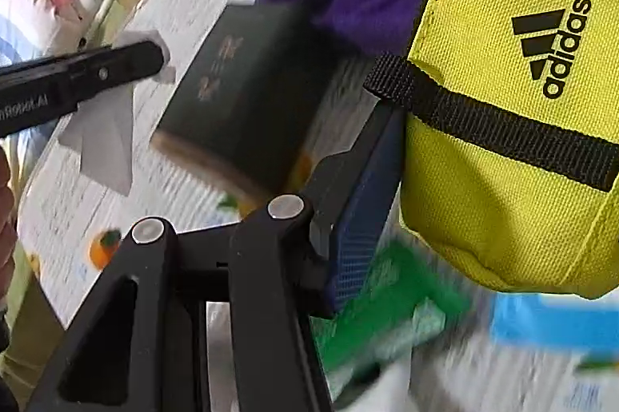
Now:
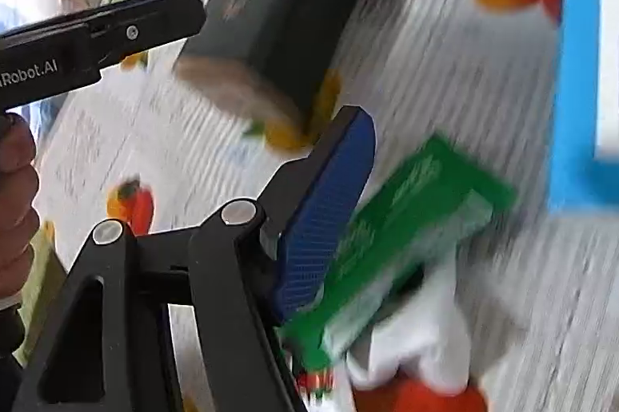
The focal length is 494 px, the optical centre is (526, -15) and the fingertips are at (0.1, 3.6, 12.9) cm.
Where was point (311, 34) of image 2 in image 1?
[282, 118]
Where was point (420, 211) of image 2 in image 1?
[378, 312]
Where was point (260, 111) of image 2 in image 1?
[231, 190]
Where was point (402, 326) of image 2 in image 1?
out of view
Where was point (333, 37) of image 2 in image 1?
[305, 118]
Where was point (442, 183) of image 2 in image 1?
[399, 288]
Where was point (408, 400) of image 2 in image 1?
out of view
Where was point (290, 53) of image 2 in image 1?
[260, 138]
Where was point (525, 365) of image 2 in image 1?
out of view
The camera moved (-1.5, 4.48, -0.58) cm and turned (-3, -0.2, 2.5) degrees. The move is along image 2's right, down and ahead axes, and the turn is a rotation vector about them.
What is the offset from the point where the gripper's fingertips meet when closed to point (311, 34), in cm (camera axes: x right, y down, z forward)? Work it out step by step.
Same point in image 1: (282, 118)
Lens distortion: too large to triangulate
Depth by eye ≈ 27.7 cm
Right of the camera ≈ -12.9 cm
Down from the camera ≈ 3.0 cm
From the fingertips = (right, down, depth) − fingertips = (-12.9, 3.0, 27.7) − (0.1, 3.6, 12.9) = (-13.0, -0.6, 14.8) cm
Between the fingers? no
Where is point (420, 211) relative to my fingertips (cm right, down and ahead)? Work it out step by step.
Same point in image 1: (378, 312)
Lens distortion: too large to triangulate
Depth by eye ≈ 19.5 cm
Right of the camera ≈ -4.6 cm
Down from the camera ≈ 9.8 cm
From the fingertips = (right, down, depth) − fingertips = (-4.6, 9.8, 19.5) − (0.1, 3.6, 12.9) = (-4.7, 6.2, 6.6) cm
Between the fingers? no
